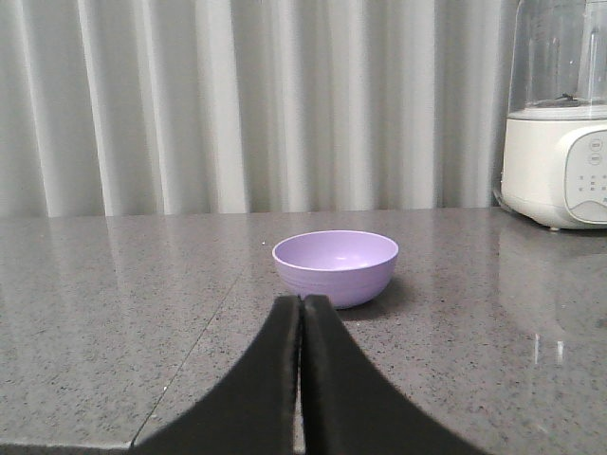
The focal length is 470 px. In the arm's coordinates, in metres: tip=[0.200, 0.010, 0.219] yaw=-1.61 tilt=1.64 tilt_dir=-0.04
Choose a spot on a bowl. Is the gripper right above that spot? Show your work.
Bowl: pixel (344, 275)
Spot straight below the gripper: below the picture
Gap right in the picture ≈ 0.035 m
Gap up in the picture ≈ 0.293 m
Picture right, in the arm's axes = (cos(yaw), sin(yaw)) = (cos(-1.61), sin(-1.61)) = (-0.039, -0.999)
Picture up, in the arm's axes = (-sin(yaw), cos(yaw)) = (0.999, -0.039)
Move = gap right × picture right + gap up × picture up = 0.035 × (-0.039, -0.999) + 0.293 × (0.999, -0.039) = (0.291, -0.046) m
Target = tip + move = (0.200, 0.010) + (0.291, -0.046) = (0.491, -0.036) m
Distance to move = √(0.291² + (-0.046)²) = 0.295 m
Lined up (within 0.02 m)? 0.295 ≥ 0.02, so no
